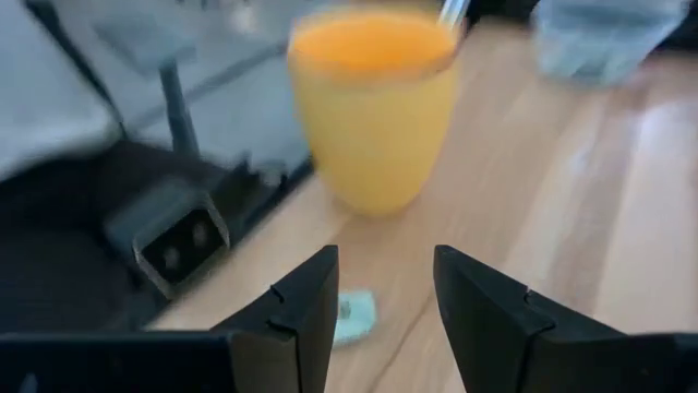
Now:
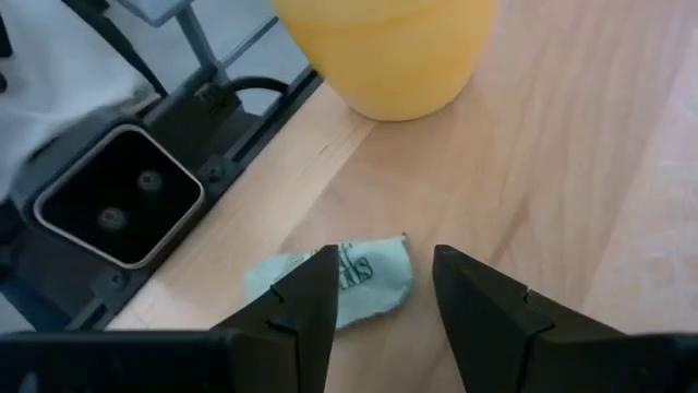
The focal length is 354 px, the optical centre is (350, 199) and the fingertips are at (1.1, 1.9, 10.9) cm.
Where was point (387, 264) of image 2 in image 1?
[361, 309]
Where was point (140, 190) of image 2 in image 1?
[192, 236]
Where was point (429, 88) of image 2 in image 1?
[396, 183]
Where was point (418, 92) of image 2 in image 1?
[388, 185]
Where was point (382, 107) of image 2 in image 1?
[361, 195]
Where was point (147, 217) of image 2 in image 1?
[190, 256]
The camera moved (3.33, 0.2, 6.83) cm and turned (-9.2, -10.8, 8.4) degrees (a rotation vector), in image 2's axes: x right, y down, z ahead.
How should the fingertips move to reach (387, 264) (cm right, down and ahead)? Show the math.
In image 1: (361, 309)
Lens distortion: small
Corrected for the turn = (361, 309) rotated by (9.2, 10.8, -8.4) degrees = (439, 244)
Shift in x = 439 - 387 = 52 px
Pixels from centre = 439 - 350 = 89 px
Depth = (focal length * move right - pixels from centre * move ahead) / shift = (354 * 3.33 - 89 * 6.83) / 52 = (1178.82 - 607.87) / 52 = 570.95 / 52 = 11.0 cm
Right of the camera = (x - centre x) * depth / focal length = (387 - 350) * 11.0 / 354 = 1.1 cm
Down from the camera = (y - centre y) * depth / focal length = (264 - 199) * 11.0 / 354 = 2.0 cm
Offset = (right, down, depth) - fingertips = (1.1, 2.0, 11.0) - (1.1, 1.9, 10.9) = (0.0, 0.1, 0.1) cm
Would the fingertips close on that exact spot? yes
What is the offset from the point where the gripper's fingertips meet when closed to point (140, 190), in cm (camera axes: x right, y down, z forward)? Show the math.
In image 1: (192, 236)
Lens distortion: small
Corrected for the turn = (192, 236) rotated by (9.2, 10.8, -8.4) degrees = (270, 195)
Shift in x = 270 - 140 = 130 px
Pixels from centre = 270 - 350 = -80 px
Depth = (focal length * move right - pixels from centre * move ahead) / shift = (354 * 3.33 - (-80) * 6.83) / 130 = (1178.82 - (-546.4)) / 130 = 1725.22 / 130 = 13.3 cm
Right of the camera = (x - centre x) * depth / focal length = (140 - 350) * 13.3 / 354 = -7.9 cm
Down from the camera = (y - centre y) * depth / focal length = (190 - 199) * 13.3 / 354 = -0.3 cm
Offset = (right, down, depth) - fingertips = (-7.9, -0.3, 13.3) - (1.1, 1.9, 10.9) = (-9.0, -2.2, 2.4) cm
Would the fingertips close on that exact spot? no
